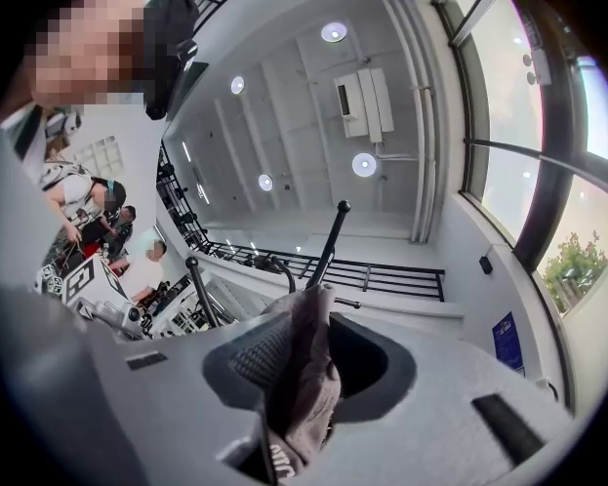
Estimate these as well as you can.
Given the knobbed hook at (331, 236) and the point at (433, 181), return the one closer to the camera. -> the knobbed hook at (331, 236)
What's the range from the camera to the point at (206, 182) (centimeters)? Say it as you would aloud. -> six hundred sixty-two centimetres
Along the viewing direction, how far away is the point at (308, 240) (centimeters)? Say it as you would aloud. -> four hundred twenty-six centimetres
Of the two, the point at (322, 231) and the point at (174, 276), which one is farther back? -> the point at (174, 276)
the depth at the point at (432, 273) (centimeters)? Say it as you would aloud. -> two hundred nine centimetres
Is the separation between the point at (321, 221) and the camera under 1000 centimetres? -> yes
